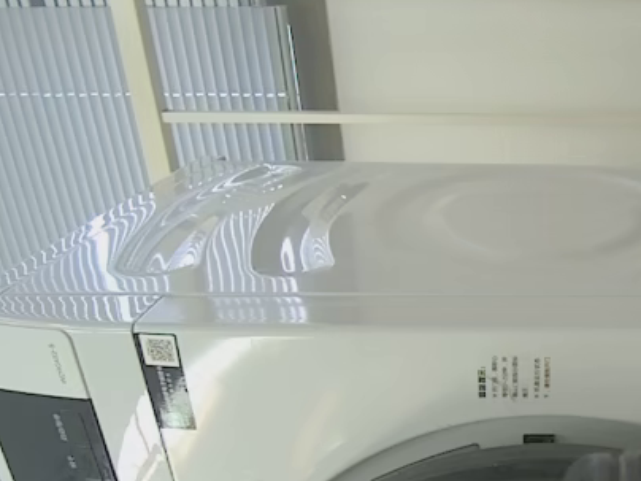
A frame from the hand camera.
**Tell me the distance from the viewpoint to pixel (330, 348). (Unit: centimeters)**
45.4 cm

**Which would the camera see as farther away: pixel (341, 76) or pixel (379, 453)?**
pixel (341, 76)

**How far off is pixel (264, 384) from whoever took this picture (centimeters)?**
47.4 cm

